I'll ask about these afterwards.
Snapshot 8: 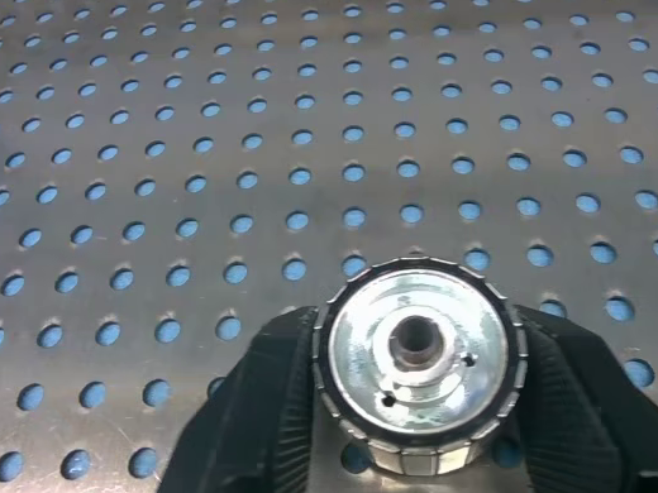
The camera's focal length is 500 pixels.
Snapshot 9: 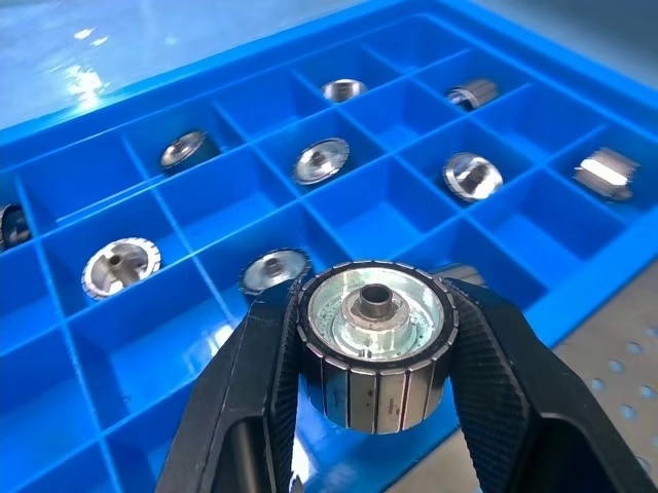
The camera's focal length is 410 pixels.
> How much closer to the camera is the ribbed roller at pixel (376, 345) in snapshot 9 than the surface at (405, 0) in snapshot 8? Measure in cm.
12.5cm
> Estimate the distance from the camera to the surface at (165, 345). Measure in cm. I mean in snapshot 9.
roughly 18.8cm
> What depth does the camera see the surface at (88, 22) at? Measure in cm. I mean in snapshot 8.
roughly 22.1cm
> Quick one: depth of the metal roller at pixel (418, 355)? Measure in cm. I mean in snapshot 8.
roughly 8.6cm
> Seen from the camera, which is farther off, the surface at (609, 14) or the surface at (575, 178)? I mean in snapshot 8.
the surface at (609, 14)
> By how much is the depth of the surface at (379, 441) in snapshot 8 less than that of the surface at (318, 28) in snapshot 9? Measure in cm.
16.7cm
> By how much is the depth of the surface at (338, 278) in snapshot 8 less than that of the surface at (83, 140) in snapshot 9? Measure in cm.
7.7cm
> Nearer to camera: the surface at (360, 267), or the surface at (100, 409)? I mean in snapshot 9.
the surface at (360, 267)
